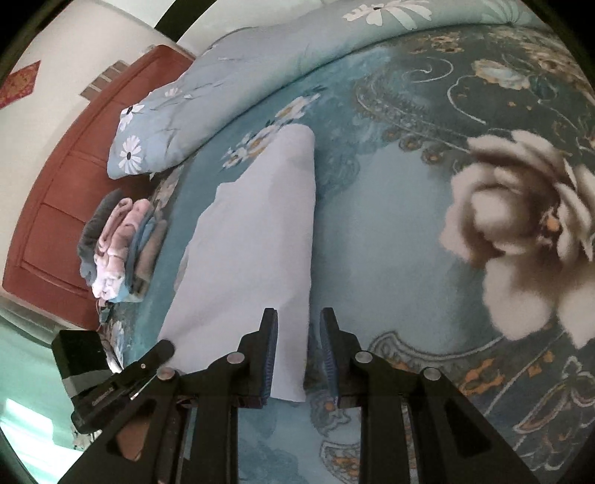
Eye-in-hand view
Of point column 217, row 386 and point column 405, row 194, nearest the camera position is point column 217, row 386.
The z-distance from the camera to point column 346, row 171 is 20cm.
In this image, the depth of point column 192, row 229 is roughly 38cm.
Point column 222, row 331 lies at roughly 17cm from the camera.
